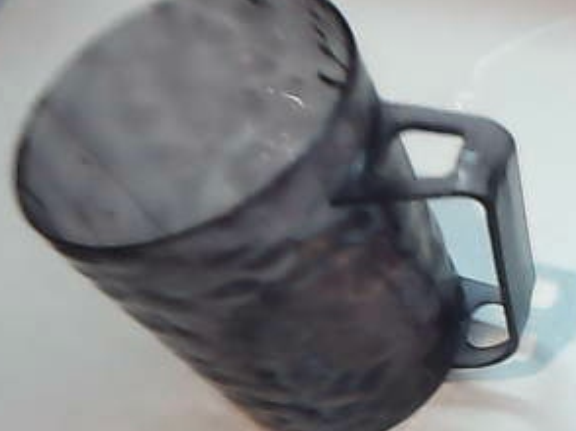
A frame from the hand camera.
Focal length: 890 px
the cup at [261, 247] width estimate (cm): 6.9
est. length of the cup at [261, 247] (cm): 12.2
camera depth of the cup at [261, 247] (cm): 16.7
